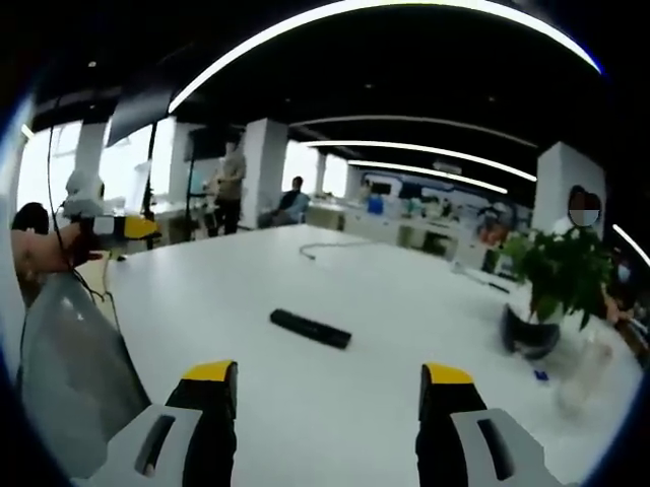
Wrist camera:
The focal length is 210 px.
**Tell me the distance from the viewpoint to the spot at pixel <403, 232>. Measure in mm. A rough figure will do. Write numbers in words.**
Two thousand seven hundred sixty-five millimetres.

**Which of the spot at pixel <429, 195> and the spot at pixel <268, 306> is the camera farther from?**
The spot at pixel <429, 195>.

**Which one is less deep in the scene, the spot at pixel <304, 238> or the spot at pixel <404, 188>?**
The spot at pixel <304, 238>.

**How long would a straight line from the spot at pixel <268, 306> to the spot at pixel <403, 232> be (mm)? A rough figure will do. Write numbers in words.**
Two thousand six hundred sixty-one millimetres.

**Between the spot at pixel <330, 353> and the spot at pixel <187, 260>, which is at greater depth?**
The spot at pixel <187, 260>.

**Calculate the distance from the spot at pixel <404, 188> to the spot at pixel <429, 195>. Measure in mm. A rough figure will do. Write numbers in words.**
Five hundred ninety-five millimetres.

